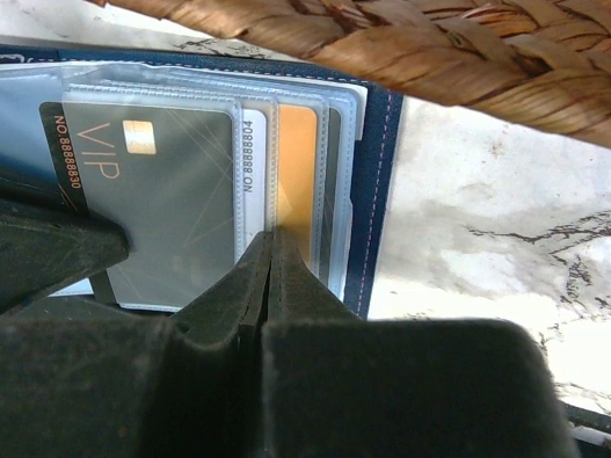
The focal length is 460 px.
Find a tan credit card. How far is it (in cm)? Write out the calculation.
Pixel: (297, 132)
Edges: (278, 183), (314, 184)
Size in the image = √((314 − 278)² + (184 − 183)²) = 36 px
True size ≈ 1.1 cm
Distance from the camera = focal length × true size / size in the image = 460 × 1.1 / 36 = 14.1 cm
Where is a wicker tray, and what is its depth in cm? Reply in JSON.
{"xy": [537, 37], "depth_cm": 6.0}
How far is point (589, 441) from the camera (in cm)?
16.4
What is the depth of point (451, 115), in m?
0.125
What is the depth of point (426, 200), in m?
0.139
